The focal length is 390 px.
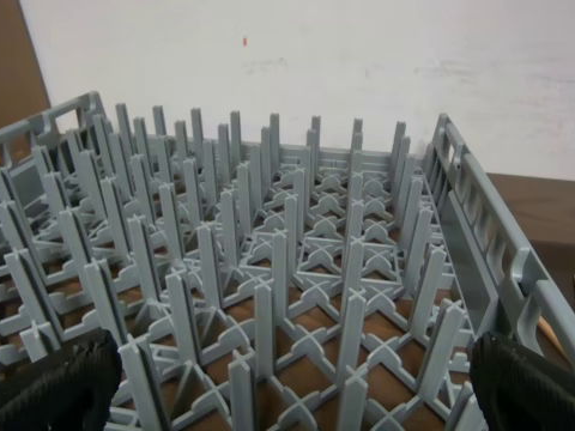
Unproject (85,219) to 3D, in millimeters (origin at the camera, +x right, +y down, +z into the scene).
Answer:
(-217, 5, 419)

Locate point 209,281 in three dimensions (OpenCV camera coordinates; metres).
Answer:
(-0.060, 0.051, 0.301)

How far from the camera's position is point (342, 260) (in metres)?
0.368

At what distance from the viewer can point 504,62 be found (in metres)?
0.504

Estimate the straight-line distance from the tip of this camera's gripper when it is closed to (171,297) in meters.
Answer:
0.161

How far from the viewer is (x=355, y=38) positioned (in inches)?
20.64

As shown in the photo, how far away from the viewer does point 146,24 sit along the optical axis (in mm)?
566

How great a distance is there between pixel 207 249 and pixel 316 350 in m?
0.106

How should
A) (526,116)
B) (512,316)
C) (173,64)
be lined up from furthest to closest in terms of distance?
(173,64)
(526,116)
(512,316)

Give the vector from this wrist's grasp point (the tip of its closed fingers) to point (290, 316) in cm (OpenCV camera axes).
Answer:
(0.2, 4.6, 21.4)

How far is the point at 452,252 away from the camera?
0.366m

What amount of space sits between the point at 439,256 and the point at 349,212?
0.148 metres

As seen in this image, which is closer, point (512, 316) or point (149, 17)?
point (512, 316)

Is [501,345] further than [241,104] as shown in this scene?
No

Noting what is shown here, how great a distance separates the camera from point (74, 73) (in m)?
0.625

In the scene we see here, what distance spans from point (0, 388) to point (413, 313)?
0.270 m

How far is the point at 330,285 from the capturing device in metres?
0.329

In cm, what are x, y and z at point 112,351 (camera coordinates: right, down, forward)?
(-4.2, 3.3, 9.4)

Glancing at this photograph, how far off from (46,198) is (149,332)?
0.261m

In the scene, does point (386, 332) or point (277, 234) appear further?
point (386, 332)

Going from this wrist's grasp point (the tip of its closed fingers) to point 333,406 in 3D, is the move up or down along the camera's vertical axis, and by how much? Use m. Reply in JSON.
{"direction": "down", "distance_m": 0.086}

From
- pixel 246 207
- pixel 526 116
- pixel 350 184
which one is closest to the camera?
pixel 246 207

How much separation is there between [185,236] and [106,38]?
0.387m

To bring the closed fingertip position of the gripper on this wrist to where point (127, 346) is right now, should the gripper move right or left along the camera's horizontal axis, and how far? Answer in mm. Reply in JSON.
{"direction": "left", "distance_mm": 76}

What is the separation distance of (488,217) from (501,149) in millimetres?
308

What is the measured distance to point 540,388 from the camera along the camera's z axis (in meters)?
0.068

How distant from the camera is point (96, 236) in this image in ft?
1.273
